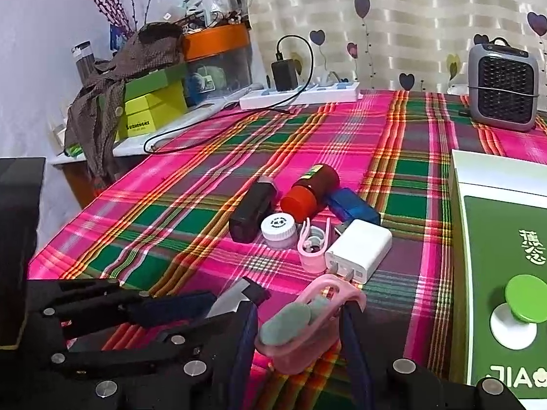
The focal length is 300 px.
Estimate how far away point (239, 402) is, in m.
0.08
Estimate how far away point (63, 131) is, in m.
0.80
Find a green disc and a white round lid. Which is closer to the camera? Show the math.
Green disc: pixel (529, 297), depth ≈ 12.4 cm
White round lid: pixel (279, 226), depth ≈ 23.1 cm
Compare the depths: 12.4 < 23.1
Closer to the camera: green disc
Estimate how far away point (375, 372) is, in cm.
7.6
